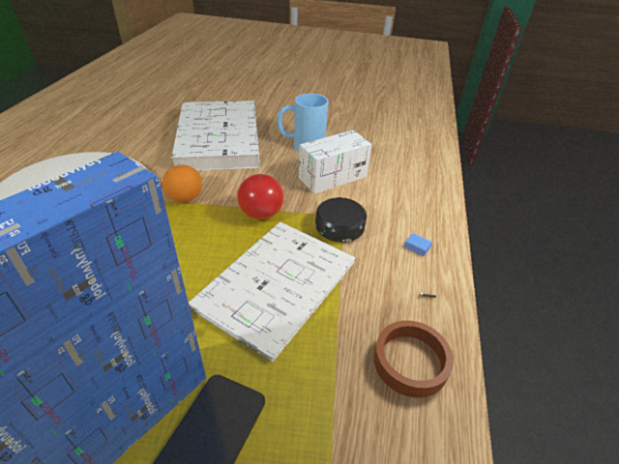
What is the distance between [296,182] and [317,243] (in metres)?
0.189

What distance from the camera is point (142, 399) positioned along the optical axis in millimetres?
410

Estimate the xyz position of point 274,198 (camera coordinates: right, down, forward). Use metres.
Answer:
(-0.058, -0.054, 0.674)

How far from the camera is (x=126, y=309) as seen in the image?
13.24 inches

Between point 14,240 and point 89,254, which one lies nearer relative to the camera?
point 14,240

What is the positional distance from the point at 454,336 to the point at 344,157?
0.372m

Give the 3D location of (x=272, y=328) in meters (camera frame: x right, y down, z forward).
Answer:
(-0.049, 0.125, 0.539)

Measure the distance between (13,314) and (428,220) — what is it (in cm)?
62.5

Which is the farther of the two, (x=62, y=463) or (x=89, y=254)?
(x=62, y=463)

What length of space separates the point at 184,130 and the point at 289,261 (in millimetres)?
431

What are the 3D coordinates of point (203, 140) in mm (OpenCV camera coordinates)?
(-217, -188, 849)

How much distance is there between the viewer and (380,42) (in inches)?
58.26

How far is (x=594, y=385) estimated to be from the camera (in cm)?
137.5

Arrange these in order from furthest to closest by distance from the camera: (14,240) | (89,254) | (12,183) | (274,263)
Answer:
(12,183), (274,263), (89,254), (14,240)

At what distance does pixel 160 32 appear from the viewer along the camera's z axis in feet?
4.770

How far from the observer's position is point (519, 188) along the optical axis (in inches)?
87.59

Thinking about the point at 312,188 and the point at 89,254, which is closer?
the point at 89,254

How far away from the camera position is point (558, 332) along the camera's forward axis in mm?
1530

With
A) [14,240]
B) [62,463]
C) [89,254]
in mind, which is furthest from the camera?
[62,463]

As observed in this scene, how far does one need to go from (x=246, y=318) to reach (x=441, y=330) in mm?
265

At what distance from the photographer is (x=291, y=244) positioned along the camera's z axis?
65.9cm

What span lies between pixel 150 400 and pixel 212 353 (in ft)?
0.350

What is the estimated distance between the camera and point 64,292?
0.927 ft
